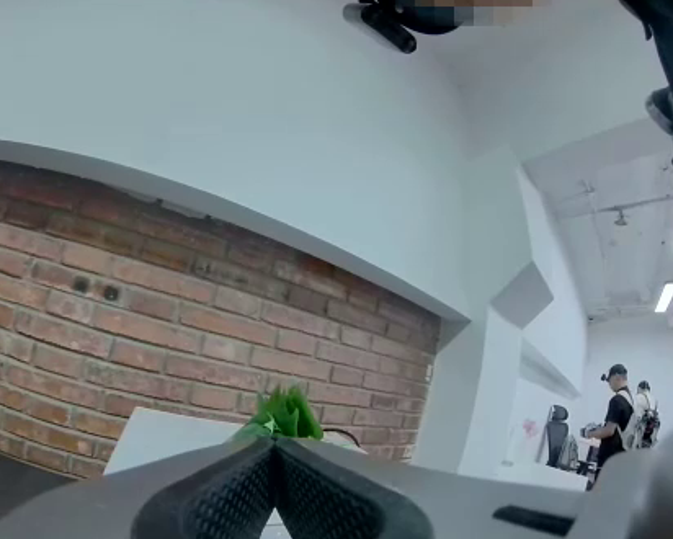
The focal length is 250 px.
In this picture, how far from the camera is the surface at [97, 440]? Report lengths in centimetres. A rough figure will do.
~27 cm
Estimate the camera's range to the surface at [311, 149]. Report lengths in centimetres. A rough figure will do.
~60 cm
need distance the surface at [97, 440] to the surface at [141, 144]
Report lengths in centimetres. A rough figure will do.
~62 cm
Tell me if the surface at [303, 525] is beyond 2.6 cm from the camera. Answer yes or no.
yes
